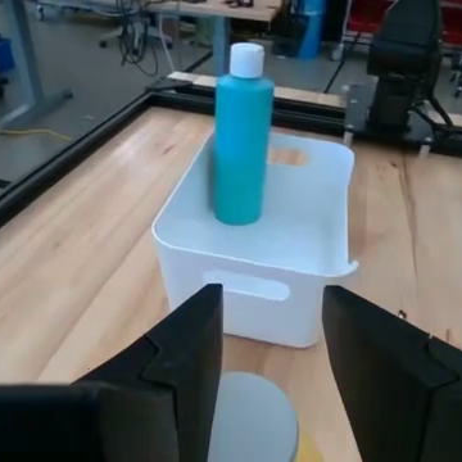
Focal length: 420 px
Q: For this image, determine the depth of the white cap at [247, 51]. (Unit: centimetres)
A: 33.2 centimetres from the camera.
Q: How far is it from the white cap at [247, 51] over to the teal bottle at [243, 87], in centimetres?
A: Roughly 2.8 centimetres.
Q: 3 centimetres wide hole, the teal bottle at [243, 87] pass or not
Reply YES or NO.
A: NO
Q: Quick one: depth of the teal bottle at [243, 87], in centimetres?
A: That's 33.6 centimetres.
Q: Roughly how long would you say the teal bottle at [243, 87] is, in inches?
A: 6.4 inches end to end.
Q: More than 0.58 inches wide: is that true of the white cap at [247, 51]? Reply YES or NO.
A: YES
